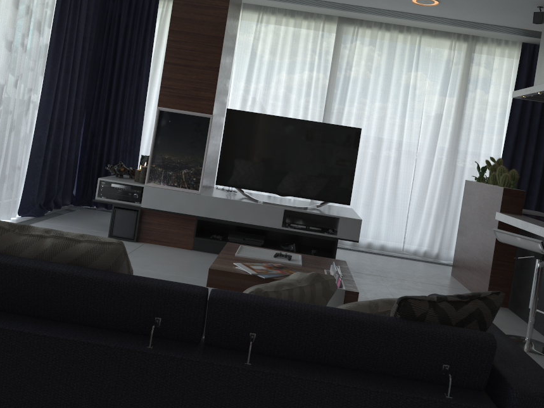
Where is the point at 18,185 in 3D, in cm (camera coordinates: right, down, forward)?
(-232, -17, 514)

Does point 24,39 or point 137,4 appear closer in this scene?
point 24,39

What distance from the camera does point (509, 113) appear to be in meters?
6.19

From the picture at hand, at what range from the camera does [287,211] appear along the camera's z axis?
17.5ft

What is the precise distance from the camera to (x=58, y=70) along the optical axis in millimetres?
5349

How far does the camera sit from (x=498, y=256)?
15.1ft

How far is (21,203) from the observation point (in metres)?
5.31

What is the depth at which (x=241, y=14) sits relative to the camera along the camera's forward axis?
6.23 m

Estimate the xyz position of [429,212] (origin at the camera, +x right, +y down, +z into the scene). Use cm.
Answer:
(177, 9, 633)

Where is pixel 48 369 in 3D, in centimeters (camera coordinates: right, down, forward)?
(-61, 45, 159)

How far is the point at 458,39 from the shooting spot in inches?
242

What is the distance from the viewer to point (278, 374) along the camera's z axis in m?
1.56

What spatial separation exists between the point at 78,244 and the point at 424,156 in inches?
206

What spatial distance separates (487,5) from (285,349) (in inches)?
170

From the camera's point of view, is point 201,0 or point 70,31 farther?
point 70,31

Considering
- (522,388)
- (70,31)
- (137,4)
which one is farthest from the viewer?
(137,4)

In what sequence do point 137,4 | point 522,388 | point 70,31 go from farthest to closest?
point 137,4 > point 70,31 > point 522,388

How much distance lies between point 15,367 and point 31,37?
403cm

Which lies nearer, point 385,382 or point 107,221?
point 385,382

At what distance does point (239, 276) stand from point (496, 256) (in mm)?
2563

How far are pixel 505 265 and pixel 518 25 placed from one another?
2.44 meters

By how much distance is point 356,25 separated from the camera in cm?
617

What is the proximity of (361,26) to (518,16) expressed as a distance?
1.73m
